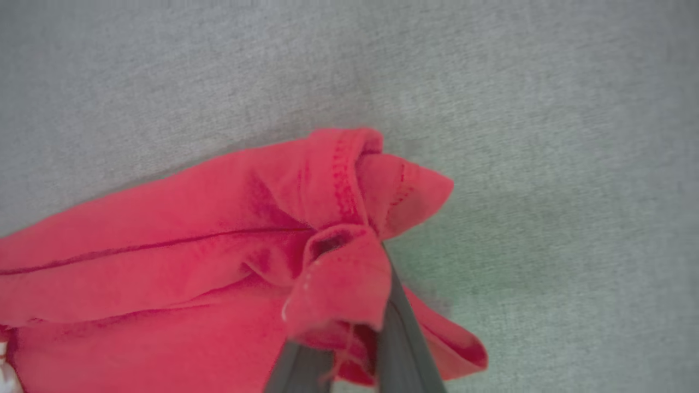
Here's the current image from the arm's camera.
Operator: What is the depth value of the surface at (229, 111) (cm)?
Robot: 13.1 centimetres.
Operator: Estimate depth: the surface at (543, 267). Answer in cm.
Robot: 11.1 centimetres.
Operator: Give the 3D distance separating the surface at (181, 16) and the surface at (112, 175). Answer in cm.
Robot: 9.3 centimetres.
Operator: How far does the camera sit from the surface at (112, 175) (cm)?
Robot: 14.2 centimetres.
